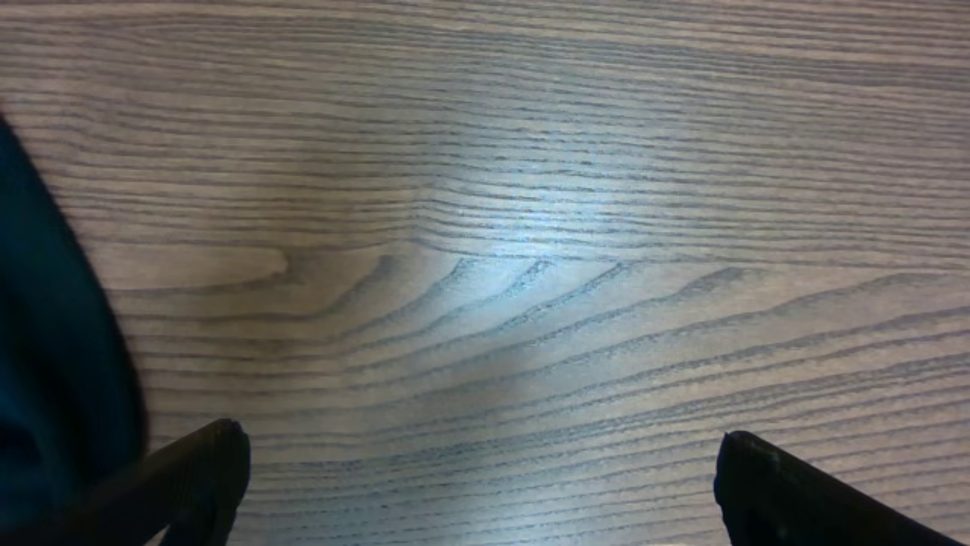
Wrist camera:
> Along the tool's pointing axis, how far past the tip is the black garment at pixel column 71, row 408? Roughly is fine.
2 inches
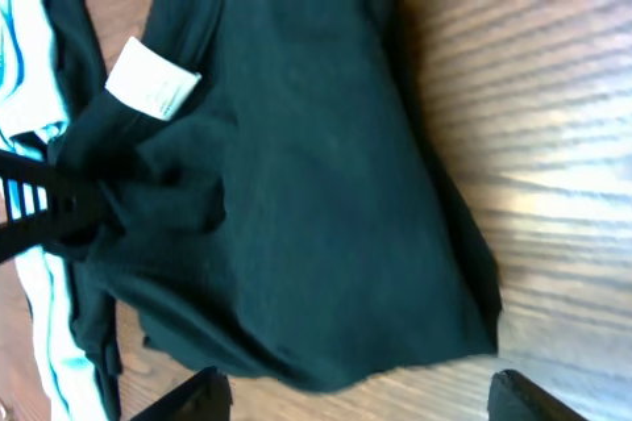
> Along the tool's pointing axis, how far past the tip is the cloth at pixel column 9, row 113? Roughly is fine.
13 inches
